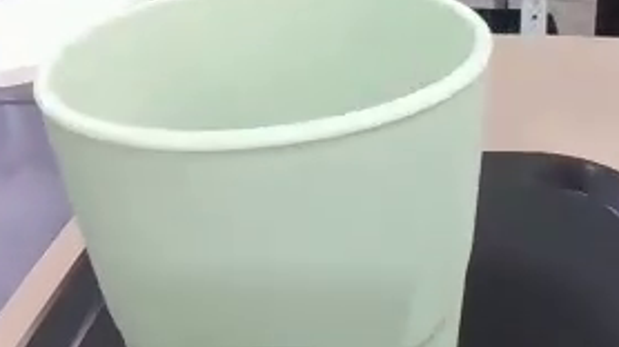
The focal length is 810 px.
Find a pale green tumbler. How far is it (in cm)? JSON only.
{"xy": [270, 141], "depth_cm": 11.3}
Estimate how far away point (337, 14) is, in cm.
17.6
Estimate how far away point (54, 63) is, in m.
0.14
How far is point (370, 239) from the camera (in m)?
0.13
